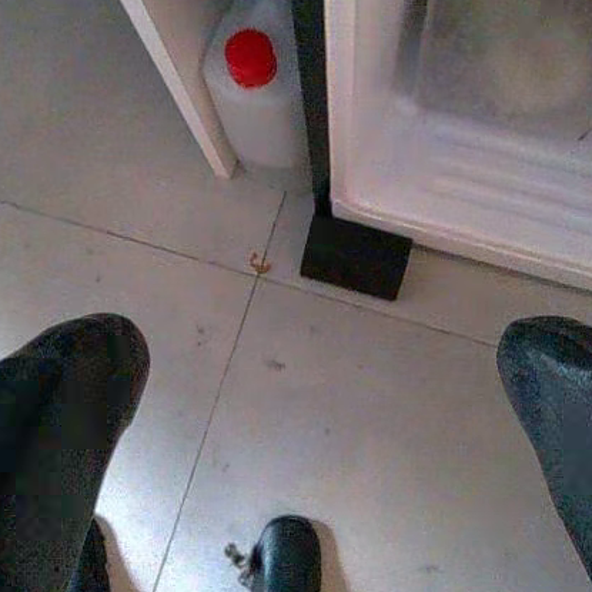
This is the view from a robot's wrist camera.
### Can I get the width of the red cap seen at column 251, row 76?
40 millimeters

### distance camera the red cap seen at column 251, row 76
456 millimeters

